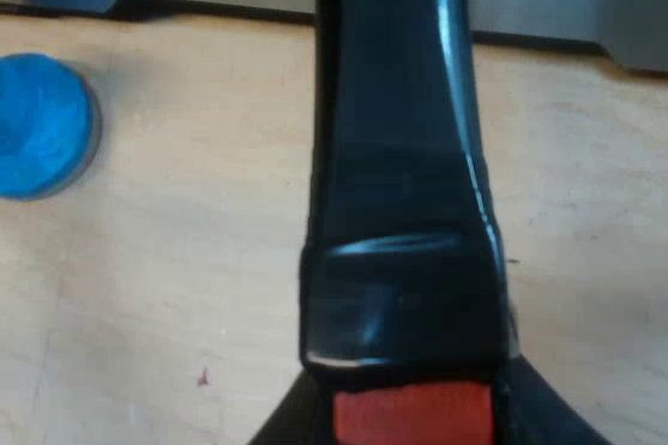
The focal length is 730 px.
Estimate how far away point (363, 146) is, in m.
0.092
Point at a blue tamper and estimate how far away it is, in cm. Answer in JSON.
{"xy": [41, 126], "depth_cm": 23.8}
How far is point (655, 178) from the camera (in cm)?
23.8
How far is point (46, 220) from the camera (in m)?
0.252
